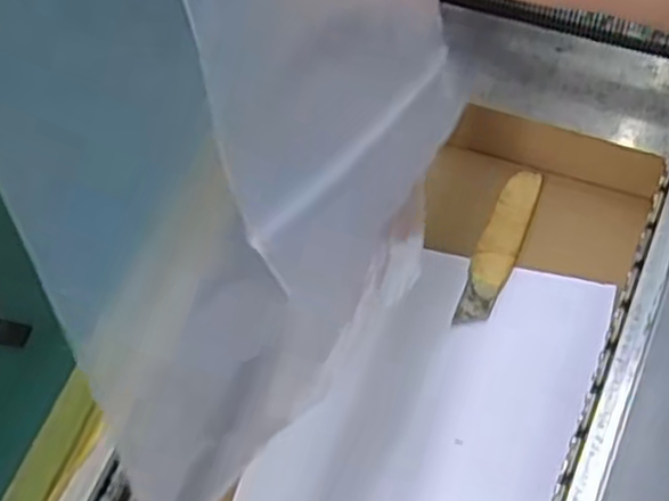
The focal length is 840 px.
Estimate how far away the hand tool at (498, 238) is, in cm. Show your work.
Opposite edges: (527, 171), (469, 323)
Actual size across the line of sight ≈ 8.9 cm
Size in pixels = √((527 − 469)² + (323 − 171)²) = 163 px
Depth = focal length × actual size ÷ size in pixels = 840 × 8.9 ÷ 163 = 45.9 cm
